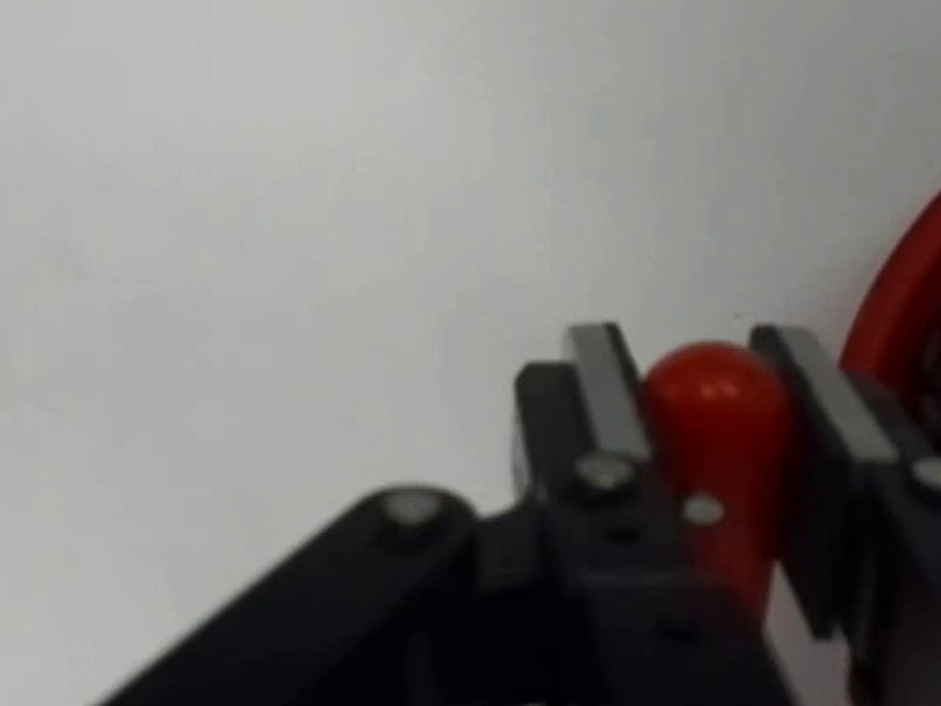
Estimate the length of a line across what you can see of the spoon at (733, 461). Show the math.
True span ~ 3.0 cm
Edges: (702, 341), (767, 591)
Span in the image = sqrt((767 - 702)**2 + (591 - 341)**2) = 258 px
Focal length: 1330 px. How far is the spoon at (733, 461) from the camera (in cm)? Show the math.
Distance = focal length * true span / span in the image = 1330 * 3.0 / 258 = 15.5 cm
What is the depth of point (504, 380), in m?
0.31
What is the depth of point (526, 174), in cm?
30.7
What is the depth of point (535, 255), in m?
0.31
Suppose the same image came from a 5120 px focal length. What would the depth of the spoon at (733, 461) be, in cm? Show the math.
Distance = focal length * true span / span in the image = 5120 * 3.0 / 258 = 59.5 cm
